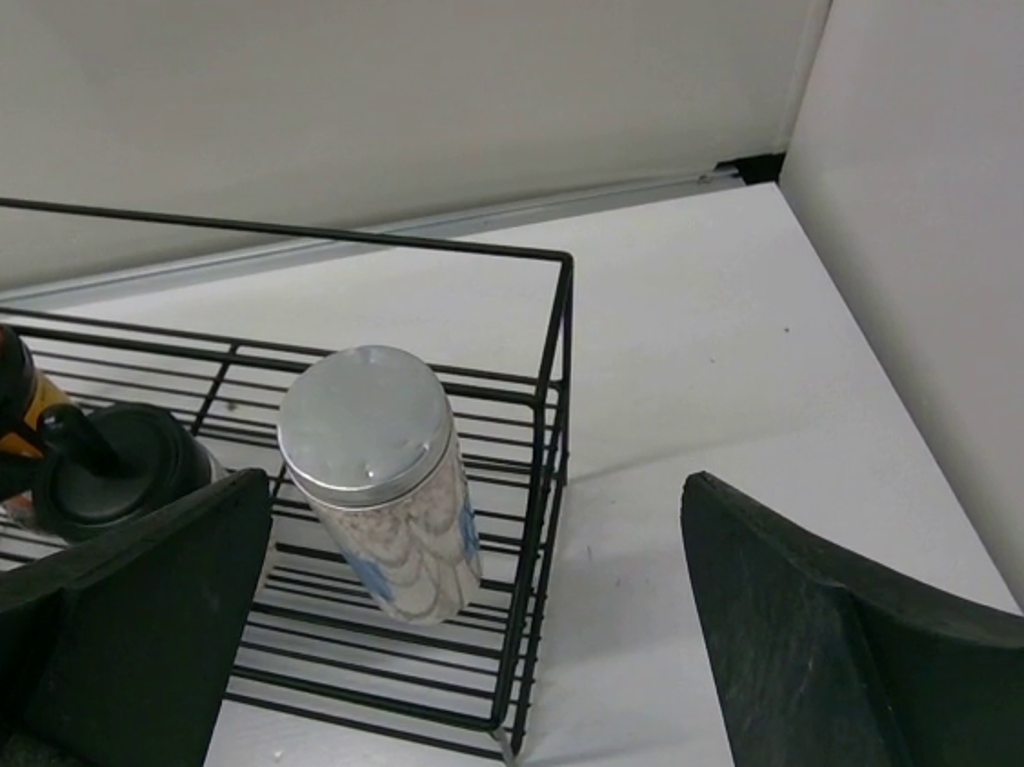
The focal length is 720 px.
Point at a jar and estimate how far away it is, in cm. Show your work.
Location: (368, 442)
Edge pixels: (315, 511), (460, 463)
Size in the image = √((460 - 315)² + (511 - 463)²) = 153 px
Physical size ≈ 5.2 cm
Distance = focal length · physical size / size in the image = 720 · 5.2 / 153 = 24.5 cm
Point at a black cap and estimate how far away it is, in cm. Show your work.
Location: (90, 491)
Edge pixels: (36, 474), (210, 468)
Size in the image = √((210 - 36)² + (474 - 468)²) = 174 px
Physical size ≈ 6.5 cm
Distance = focal length · physical size / size in the image = 720 · 6.5 / 174 = 26.9 cm
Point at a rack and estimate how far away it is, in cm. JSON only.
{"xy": [324, 655], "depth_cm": 47.5}
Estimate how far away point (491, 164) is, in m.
0.671
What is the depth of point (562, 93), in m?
0.616
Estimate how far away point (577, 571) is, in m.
0.496
